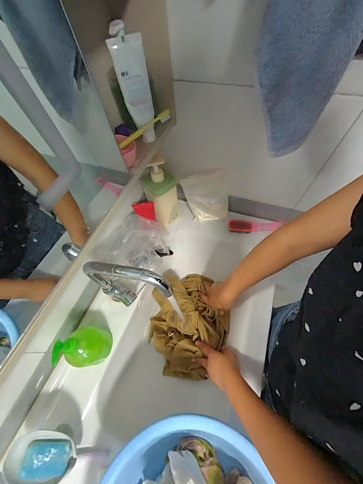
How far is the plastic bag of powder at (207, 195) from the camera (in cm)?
61.3
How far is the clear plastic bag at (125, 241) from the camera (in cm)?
55.1
